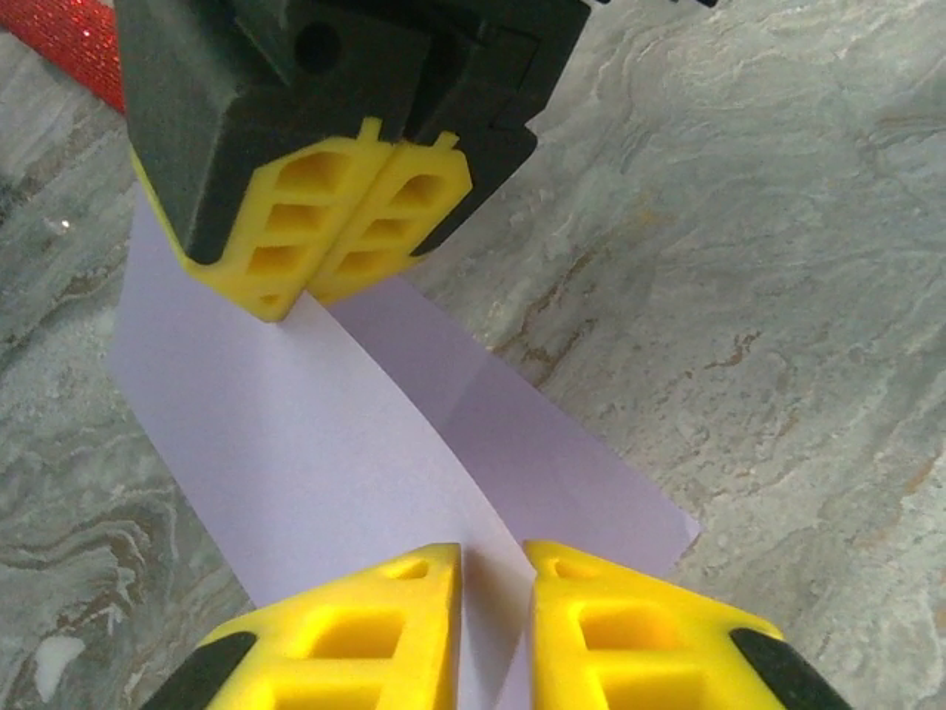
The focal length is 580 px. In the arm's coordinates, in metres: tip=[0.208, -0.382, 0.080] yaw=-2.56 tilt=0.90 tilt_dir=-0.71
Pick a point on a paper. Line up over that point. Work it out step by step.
Paper: pixel (290, 383)
Spot straight below the gripper: (488, 574)
Gap right in the image ≈ -0.049 m
Gap up in the image ≈ 0.040 m
Image right, in the arm's axes = (cos(yaw), sin(yaw)) = (cos(-2.56), sin(-2.56)) = (-0.836, -0.549)
Image up, in the arm's axes = (-sin(yaw), cos(yaw)) = (0.549, -0.836)
Move = gap right × image right + gap up × image up = -0.049 × (-0.836, -0.549) + 0.040 × (0.549, -0.836) = (0.063, -0.007) m
Goal = tip + move = (0.208, -0.382) + (0.063, -0.007) = (0.271, -0.389) m
Length of the move = √(0.063² + (-0.007)²) = 0.063 m
Lined up already (within 0.02 m)? 0.063 ≥ 0.02, so no
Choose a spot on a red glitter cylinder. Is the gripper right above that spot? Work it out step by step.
Red glitter cylinder: pixel (70, 30)
Spot straight below the gripper: (488, 574)
Gap right in the image ≈ -0.225 m
Gap up in the image ≈ 0.255 m
Image right, in the arm's axes = (cos(yaw), sin(yaw)) = (cos(-2.56), sin(-2.56)) = (-0.836, -0.549)
Image up, in the arm's axes = (-sin(yaw), cos(yaw)) = (0.549, -0.836)
Move = gap right × image right + gap up × image up = -0.225 × (-0.836, -0.549) + 0.255 × (0.549, -0.836) = (0.328, -0.090) m
Goal = tip + move = (0.208, -0.382) + (0.328, -0.090) = (0.536, -0.472) m
Length of the move = √(0.328² + (-0.090)²) = 0.340 m
Lined up (within 0.02 m)? 0.340 ≥ 0.02, so no
